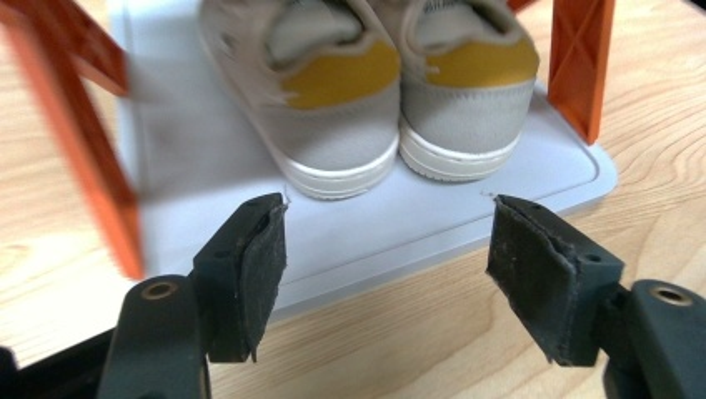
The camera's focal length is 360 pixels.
(1) Depth order question: does the surface at <462, 107> come after the orange post at <576, 62> going away from the camera? Format: JSON
Solution: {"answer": false}
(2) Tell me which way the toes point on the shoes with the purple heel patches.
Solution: The heel patches on the shoes are mustard yellow, not purple, and the toes point away from the camera.
(3) Work out which of the surface at <505, 266> and the surface at <518, 95> is closer to the camera. Format: JSON
Solution: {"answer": "surface at <505, 266>"}
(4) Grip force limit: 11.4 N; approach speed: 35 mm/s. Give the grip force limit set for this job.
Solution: 11.4 N
(5) between the surface at <407, 92> and the surface at <540, 120> which is further from camera
Format: JSON
Solution: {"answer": "surface at <540, 120>"}
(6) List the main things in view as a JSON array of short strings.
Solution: ["pair of shoes", "flat white rack shelf", "orange rack supports", "wood-grain surface", "dark gripper fingers"]
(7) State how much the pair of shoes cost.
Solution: The photo can't show what the shoes cost, so I can't tell.
